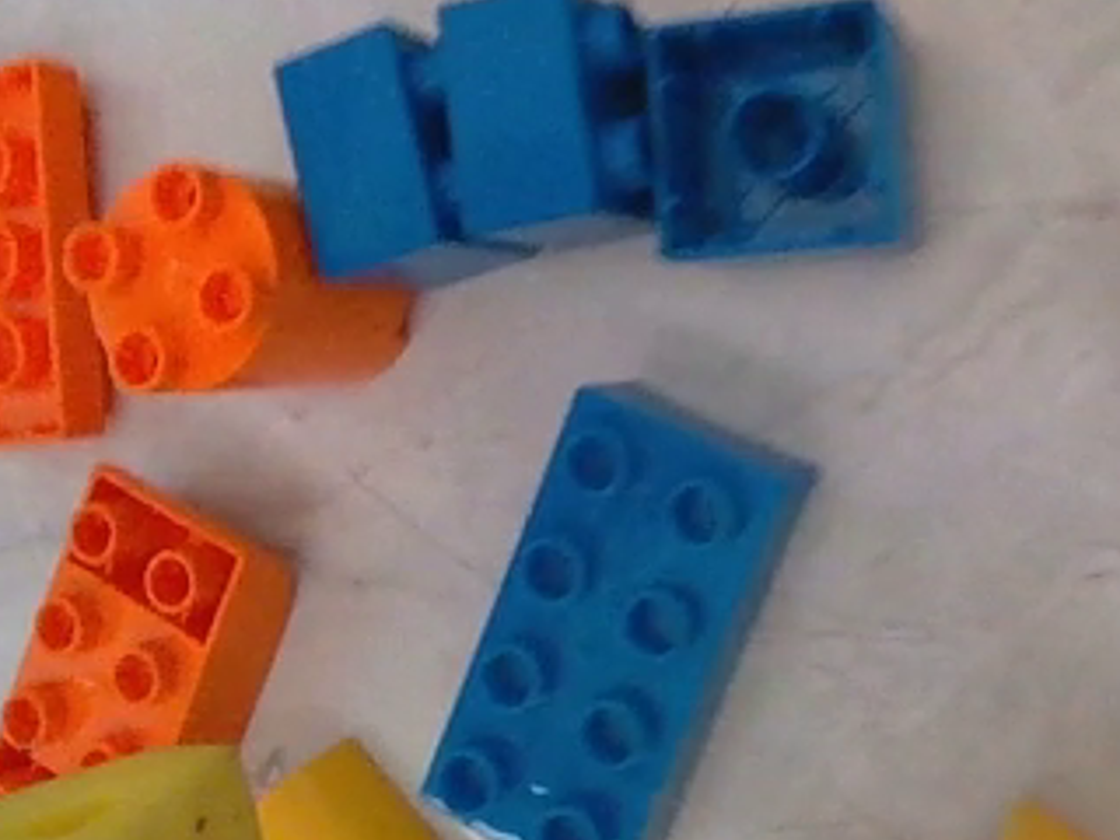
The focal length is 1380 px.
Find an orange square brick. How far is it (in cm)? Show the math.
Location: (138, 635)
Edge pixels: (32, 626), (252, 708)
Apparent span = √((252 - 32)² + (708 - 626)²) = 235 px
True span ≈ 3.6 cm
Depth = focal length · true span / apparent span = 1380 · 3.6 / 235 = 21.1 cm
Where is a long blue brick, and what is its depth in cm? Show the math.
Location: (621, 635)
Edge pixels: (498, 597), (721, 689)
Apparent span = √((721 - 498)² + (689 - 597)²) = 241 px
True span ≈ 3.3 cm
Depth = focal length · true span / apparent span = 1380 · 3.3 / 241 = 18.9 cm
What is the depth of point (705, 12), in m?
0.204
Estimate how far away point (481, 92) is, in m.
0.180
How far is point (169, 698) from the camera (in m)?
0.208
